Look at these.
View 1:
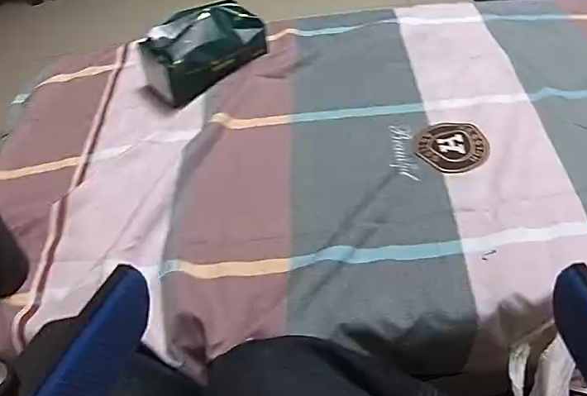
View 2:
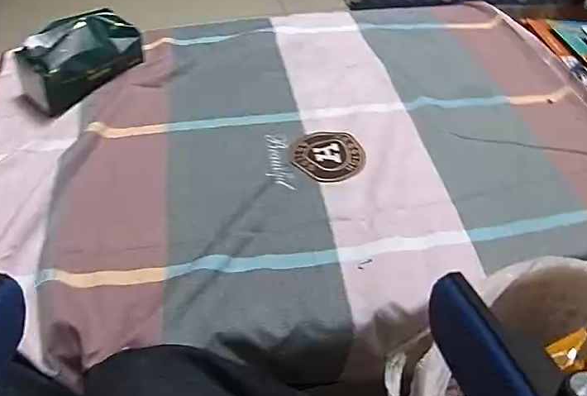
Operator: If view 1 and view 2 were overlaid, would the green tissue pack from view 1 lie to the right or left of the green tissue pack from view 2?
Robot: right
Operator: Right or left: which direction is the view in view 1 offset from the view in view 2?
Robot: left
